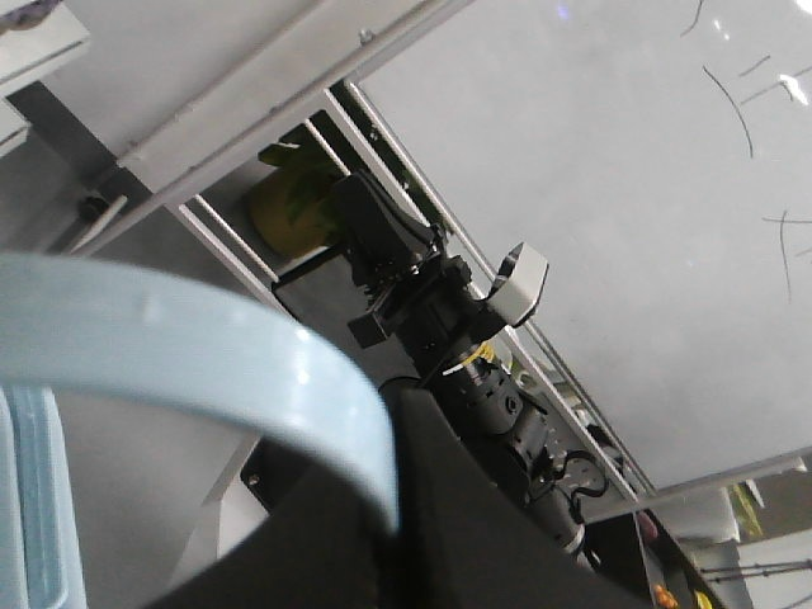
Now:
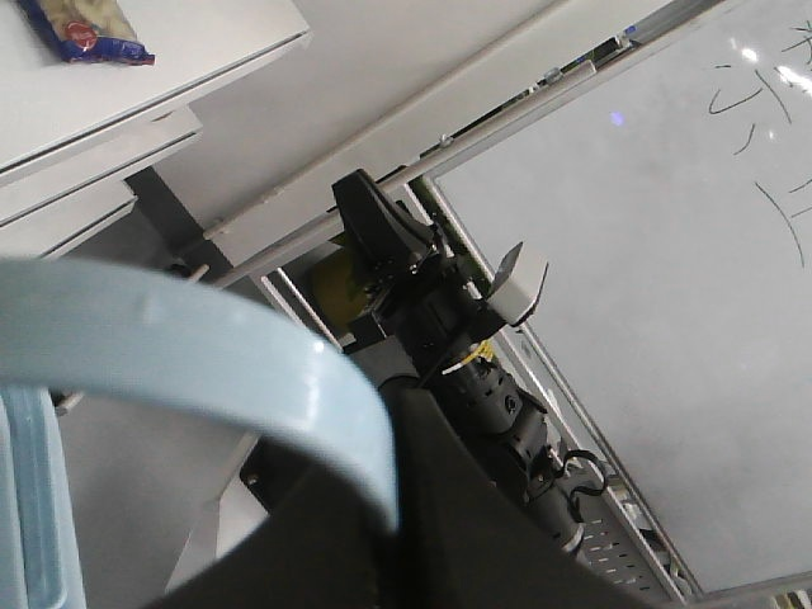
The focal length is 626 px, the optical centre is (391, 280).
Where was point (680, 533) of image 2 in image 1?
[630, 433]
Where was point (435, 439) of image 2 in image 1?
on the gripper
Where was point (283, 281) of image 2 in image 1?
[204, 208]
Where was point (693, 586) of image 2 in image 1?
[645, 485]
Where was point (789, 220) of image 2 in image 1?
[739, 107]
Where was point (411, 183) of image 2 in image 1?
[333, 89]
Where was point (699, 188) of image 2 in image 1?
[645, 75]
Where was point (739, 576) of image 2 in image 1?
[688, 469]
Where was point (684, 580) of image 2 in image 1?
[635, 476]
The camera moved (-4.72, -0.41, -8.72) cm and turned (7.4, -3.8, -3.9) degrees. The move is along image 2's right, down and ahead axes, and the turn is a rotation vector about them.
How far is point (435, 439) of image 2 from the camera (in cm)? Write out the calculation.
Same point in image 1: it moves with the camera, so can't triangulate
Estimated depth ≈ 9.6 cm
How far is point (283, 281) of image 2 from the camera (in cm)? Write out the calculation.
Same point in image 1: (204, 208)
Lens distortion: small
Corrected for the turn = (204, 208) rotated by (-7.4, 3.8, 3.9) degrees = (252, 279)
Shift in x = 252 - 283 = -31 px
Pixels from centre = 252 - 391 = -139 px
Depth = (focal length · move right - pixels from centre · move ahead) / shift = (626 · (-4.72) - (-139) · (-8.72)) / (-31) = (-2954.72 - 1212.08) / (-31) = -4166.8 / (-31) = 134.4 cm
